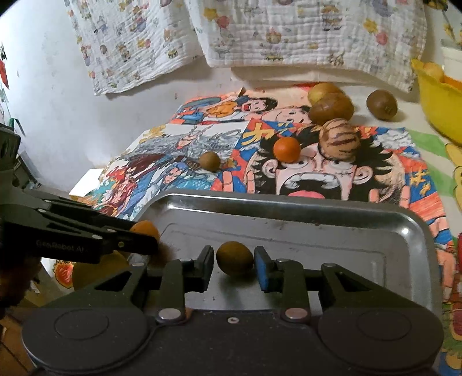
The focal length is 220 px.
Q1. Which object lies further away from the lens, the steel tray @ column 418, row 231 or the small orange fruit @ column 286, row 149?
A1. The small orange fruit.

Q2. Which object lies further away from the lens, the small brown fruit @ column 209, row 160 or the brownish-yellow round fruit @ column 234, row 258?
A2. The small brown fruit.

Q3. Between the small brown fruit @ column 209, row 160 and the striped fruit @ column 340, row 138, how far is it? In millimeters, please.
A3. 163 millimeters.

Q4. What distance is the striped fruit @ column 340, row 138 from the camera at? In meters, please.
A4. 0.213 meters.

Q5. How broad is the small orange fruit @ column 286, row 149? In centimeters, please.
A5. 3.5 centimeters.

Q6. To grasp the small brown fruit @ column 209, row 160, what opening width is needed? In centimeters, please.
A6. 3.0 centimeters.

